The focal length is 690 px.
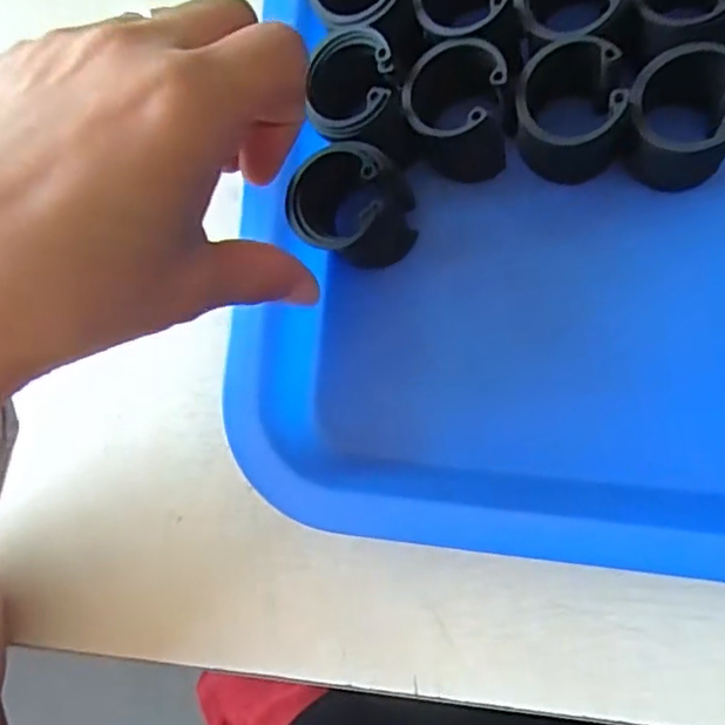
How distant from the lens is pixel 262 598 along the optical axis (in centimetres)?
26.4

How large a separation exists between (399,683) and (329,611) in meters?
0.036

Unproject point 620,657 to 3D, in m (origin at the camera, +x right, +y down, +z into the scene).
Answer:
(0.090, 0.103, 0.241)

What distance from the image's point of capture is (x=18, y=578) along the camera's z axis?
0.266m

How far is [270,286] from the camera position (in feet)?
0.710

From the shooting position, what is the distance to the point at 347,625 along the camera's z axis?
0.258 metres

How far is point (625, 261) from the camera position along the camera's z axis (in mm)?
255

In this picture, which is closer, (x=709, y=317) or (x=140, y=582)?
(x=709, y=317)

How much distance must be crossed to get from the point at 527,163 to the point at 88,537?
0.727 ft

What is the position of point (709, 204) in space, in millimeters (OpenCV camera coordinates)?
(123, -56, 246)

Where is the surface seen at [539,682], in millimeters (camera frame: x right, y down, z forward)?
(62, 112, 242)

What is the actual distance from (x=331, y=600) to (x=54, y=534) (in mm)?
111

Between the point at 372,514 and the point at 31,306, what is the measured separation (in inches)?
4.89

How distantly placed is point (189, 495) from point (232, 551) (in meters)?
0.028

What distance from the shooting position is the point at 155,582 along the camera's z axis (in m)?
0.269

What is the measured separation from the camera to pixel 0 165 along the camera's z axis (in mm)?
149

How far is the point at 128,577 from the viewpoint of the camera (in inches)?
10.62

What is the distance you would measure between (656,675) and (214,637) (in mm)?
161

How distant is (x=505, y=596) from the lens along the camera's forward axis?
247 millimetres
